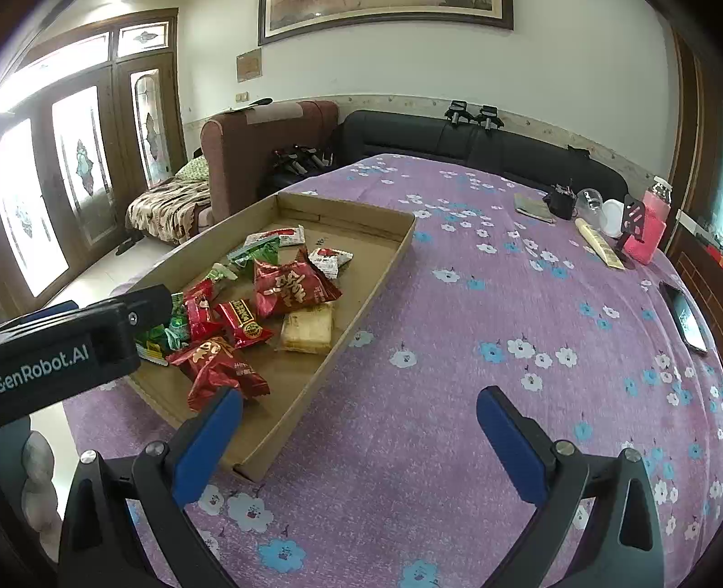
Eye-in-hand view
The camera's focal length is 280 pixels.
1. Checking: how far is pixel (185, 107) from my camera right now (centimetres)?
223.1
2. Tell which is farther away: pixel (376, 504) or pixel (468, 369).
pixel (468, 369)
3. How much distance separates the camera from pixel (162, 229) (centimetres)?
165.4
4. Range to pixel (211, 362) (centimetres)?
15.1
5. How far is pixel (376, 504) located from pixel (211, 362) (centimetres)?
12.9
6. Distance of pixel (526, 276) from the lens (centimetres)?
29.1
